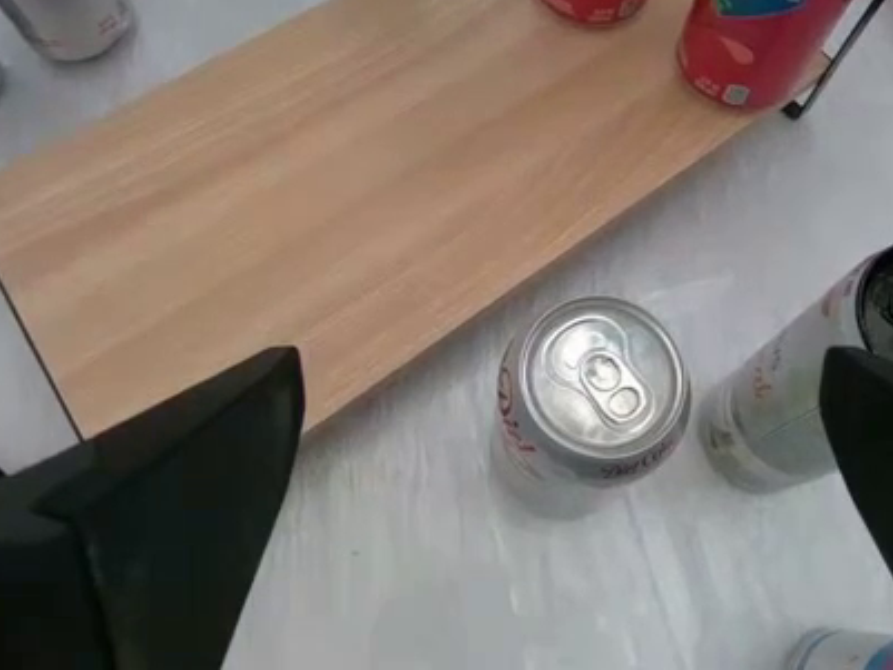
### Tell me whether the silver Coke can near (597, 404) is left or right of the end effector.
right

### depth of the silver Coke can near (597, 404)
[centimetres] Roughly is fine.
23

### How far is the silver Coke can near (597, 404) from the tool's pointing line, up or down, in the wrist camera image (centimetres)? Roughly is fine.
down by 6

